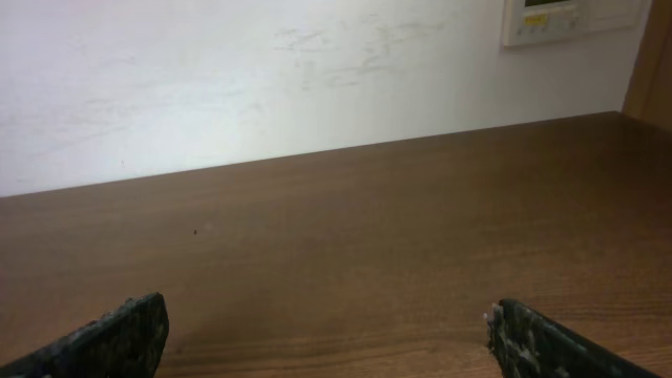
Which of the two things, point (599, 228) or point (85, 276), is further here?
point (85, 276)

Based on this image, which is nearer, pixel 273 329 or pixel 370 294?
pixel 273 329

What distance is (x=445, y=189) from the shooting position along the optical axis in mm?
462

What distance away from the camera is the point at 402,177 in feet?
1.659

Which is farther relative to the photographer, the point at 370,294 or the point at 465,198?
the point at 465,198

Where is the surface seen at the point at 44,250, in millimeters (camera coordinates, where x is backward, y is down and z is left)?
(-457, 85, 391)

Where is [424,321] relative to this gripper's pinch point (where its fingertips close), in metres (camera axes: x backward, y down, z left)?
(-0.191, 0.078, -0.077)

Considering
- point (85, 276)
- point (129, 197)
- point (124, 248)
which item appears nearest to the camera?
point (85, 276)

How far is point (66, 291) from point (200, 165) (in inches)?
11.72

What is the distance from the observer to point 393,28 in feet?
1.754

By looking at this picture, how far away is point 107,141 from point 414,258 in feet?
1.830

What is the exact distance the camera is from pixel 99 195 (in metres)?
0.585

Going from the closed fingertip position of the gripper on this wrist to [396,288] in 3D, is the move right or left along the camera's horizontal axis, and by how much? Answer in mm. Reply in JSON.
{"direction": "right", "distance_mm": 60}

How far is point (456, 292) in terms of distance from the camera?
0.308 meters

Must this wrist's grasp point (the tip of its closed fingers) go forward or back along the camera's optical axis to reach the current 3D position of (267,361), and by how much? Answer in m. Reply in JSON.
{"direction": "forward", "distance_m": 0.177}

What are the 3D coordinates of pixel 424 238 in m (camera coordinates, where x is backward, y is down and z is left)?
(-0.380, 0.057, -0.102)

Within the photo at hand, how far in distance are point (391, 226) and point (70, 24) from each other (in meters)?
0.553

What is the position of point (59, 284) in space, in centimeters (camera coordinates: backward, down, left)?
(-39.1, 11.1, 31.7)

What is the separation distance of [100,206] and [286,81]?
0.364 meters

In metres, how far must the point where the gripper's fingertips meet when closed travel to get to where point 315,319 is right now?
0.224

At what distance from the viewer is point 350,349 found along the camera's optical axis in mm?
273

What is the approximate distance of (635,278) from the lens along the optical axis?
0.297 meters

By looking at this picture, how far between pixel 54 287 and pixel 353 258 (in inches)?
13.54

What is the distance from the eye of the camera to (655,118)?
22.02 inches

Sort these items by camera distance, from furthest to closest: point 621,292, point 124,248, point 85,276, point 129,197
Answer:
point 129,197 → point 124,248 → point 85,276 → point 621,292

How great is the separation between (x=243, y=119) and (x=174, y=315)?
357mm

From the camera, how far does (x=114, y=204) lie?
55.0cm
